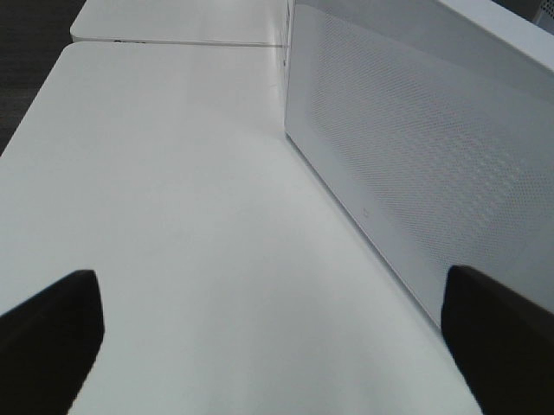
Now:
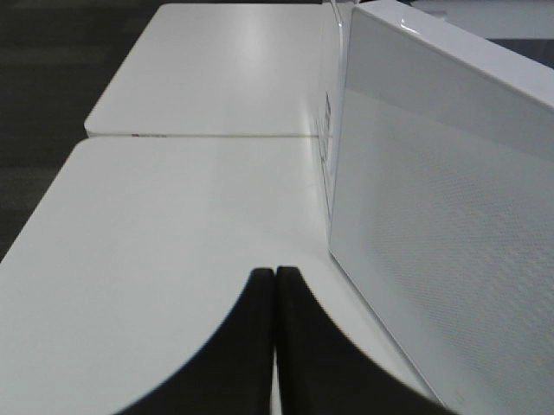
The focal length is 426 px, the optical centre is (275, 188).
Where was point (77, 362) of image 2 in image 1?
[86, 206]
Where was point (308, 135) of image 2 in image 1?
[273, 45]
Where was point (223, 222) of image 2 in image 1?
[199, 112]
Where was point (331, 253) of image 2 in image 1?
[287, 134]
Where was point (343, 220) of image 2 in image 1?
[295, 102]
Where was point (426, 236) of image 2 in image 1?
[349, 99]
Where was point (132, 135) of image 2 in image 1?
[115, 40]
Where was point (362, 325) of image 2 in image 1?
[307, 183]
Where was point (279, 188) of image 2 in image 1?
[246, 87]
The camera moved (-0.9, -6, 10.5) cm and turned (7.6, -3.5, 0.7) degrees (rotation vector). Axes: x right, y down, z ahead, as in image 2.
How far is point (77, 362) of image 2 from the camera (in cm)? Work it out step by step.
Same point in image 1: (86, 206)
Lens distortion: small
Corrected for the turn = (86, 206) rotated by (-7.6, 3.5, -0.7) degrees = (114, 264)
Disparity in y = 264 − 362 = -98 px
Pixels from centre = 264 − 188 = 76 px
Depth = (focal length × move down − pixels from centre × move ahead) ÷ disparity = (426 × (-6) − 76 × 10.5) ÷ (-98) = (-2556 − 798) ÷ (-98) = -3354 ÷ (-98) = 34.2 cm
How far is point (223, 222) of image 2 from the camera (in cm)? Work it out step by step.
Same point in image 1: (199, 112)
Lens distortion: small
Corrected for the turn = (199, 112) rotated by (-7.6, 3.5, -0.7) degrees = (226, 170)
Disparity in y = 170 − 222 = -52 px
Pixels from centre = 170 − 188 = -18 px
Depth = (focal length × move down − pixels from centre × move ahead) ÷ disparity = (426 × (-6) − (-18) × 10.5) ÷ (-52) = (-2556 − (-189)) ÷ (-52) = -2367 ÷ (-52) = 45.5 cm
